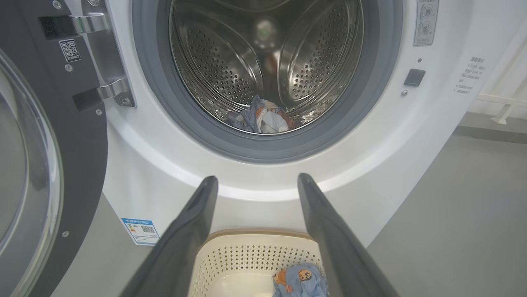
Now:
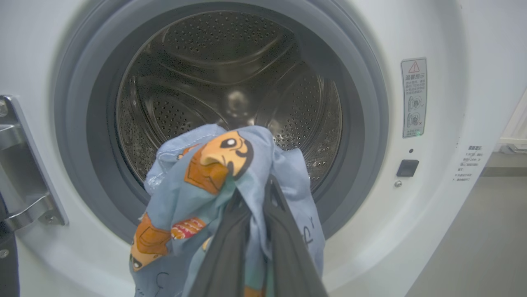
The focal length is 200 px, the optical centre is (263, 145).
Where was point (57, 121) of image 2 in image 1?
[135, 14]
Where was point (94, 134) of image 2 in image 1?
[159, 29]
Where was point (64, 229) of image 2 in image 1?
[134, 111]
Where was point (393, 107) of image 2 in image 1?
[406, 15]
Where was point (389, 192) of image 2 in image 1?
[395, 101]
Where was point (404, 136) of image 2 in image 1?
[414, 44]
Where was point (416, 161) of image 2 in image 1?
[423, 72]
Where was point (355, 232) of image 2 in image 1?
[361, 137]
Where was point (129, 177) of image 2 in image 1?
[179, 79]
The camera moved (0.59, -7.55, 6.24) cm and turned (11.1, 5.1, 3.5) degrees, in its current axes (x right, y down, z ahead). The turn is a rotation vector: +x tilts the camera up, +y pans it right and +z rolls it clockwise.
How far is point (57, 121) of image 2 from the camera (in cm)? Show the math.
Match in image 1: (135, 14)
Lens distortion: too large to triangulate
Estimated depth ≈ 16.4 cm
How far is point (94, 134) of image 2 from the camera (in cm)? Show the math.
Match in image 1: (159, 29)
Lens distortion: too large to triangulate
Estimated depth ≈ 18.5 cm
